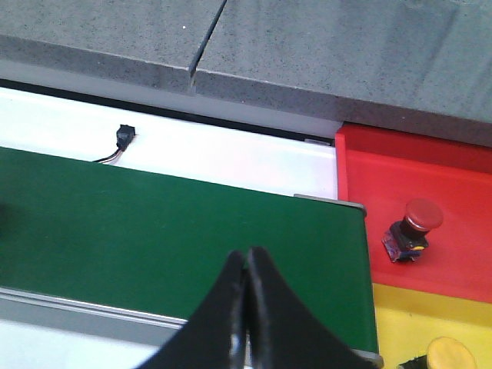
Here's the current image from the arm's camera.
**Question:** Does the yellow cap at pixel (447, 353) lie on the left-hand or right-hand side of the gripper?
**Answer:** Confirmed: right.

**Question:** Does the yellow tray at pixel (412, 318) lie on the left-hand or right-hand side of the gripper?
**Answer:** Confirmed: right.

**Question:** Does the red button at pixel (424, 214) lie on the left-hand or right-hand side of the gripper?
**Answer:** Confirmed: right.

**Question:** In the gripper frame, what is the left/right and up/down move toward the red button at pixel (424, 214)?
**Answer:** Go 0.184 m right and 0.107 m down.

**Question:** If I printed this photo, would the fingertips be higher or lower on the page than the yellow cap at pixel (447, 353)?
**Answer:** In the photo, the fingertips appear higher than the yellow cap at pixel (447, 353).

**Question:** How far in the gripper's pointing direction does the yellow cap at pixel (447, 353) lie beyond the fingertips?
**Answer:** Something like 0.135 m.

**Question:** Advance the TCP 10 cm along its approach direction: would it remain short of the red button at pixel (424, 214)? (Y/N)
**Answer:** Y

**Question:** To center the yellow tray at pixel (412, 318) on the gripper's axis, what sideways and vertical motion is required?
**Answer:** Move 0.170 m right and 0.207 m down.

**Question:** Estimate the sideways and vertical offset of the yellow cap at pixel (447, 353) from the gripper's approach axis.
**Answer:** You'd move 0.156 m right and 0.165 m down.

